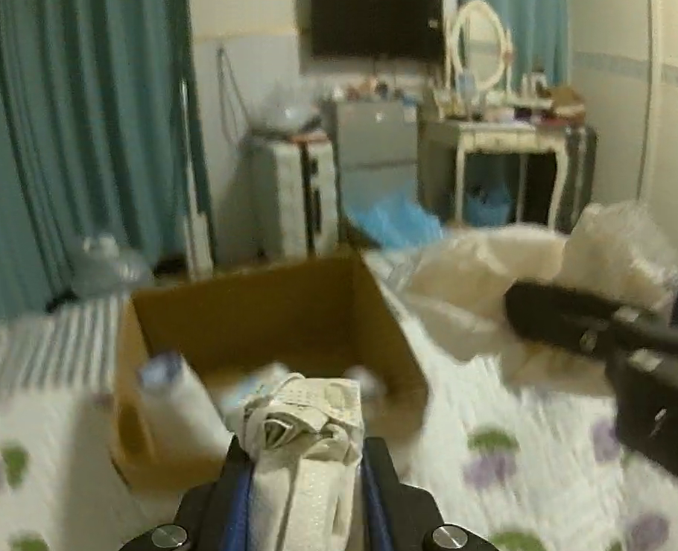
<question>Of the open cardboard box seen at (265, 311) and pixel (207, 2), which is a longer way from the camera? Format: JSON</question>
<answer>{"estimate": "pixel (207, 2)"}</answer>
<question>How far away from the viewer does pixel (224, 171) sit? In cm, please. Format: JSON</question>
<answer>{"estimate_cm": 213.6}</answer>
